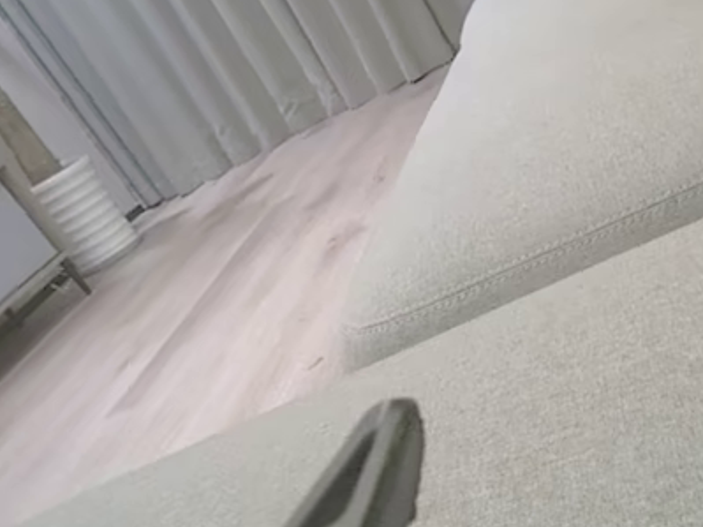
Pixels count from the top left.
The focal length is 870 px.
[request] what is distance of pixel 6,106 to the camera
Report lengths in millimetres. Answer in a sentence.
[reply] The z-distance from the camera to pixel 6,106 is 3587 millimetres.
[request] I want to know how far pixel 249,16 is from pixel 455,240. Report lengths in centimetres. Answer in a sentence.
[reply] The straight-line distance between pixel 249,16 and pixel 455,240 is 344.0 centimetres.
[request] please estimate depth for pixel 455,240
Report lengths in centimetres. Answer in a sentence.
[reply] Pixel 455,240 has a depth from the camera of 66.5 centimetres.
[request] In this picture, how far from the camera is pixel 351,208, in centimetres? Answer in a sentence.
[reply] From where the picture was taken, pixel 351,208 is about 244.7 centimetres away.
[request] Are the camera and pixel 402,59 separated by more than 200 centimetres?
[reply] yes
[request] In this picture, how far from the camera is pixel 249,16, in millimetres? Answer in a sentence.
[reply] The distance between the lens and pixel 249,16 is 3926 millimetres.
